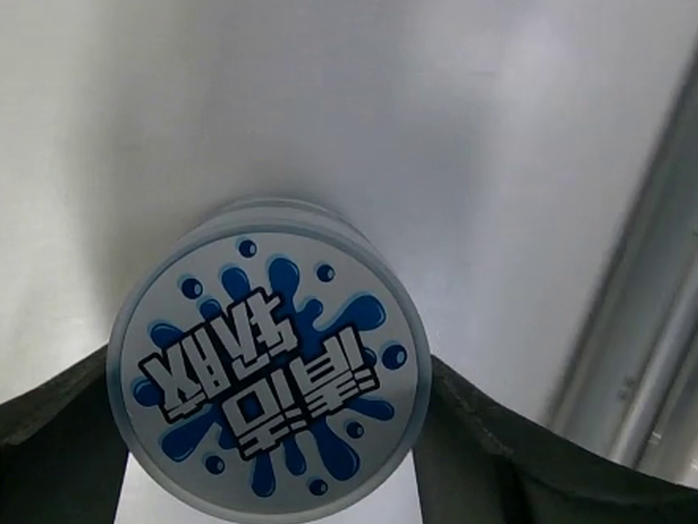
- the surface at (187, 45) or the blue-and-white round roll seen at (269, 398) farther away: surface at (187, 45)
- point-to-point distance the blue-and-white round roll seen at (269, 398)–the surface at (228, 439) (centimeters): 1.2
- the surface at (29, 478) depth from viewpoint (centimeters): 8.4
- depth of the surface at (228, 439) (centimeters): 11.8
- the surface at (187, 45) → the surface at (266, 353) length (centimeters): 10.3
- the surface at (505, 364) vs the surface at (30, 222) farther: surface at (505, 364)
- the surface at (364, 451) range from camera (centimeters): 12.0
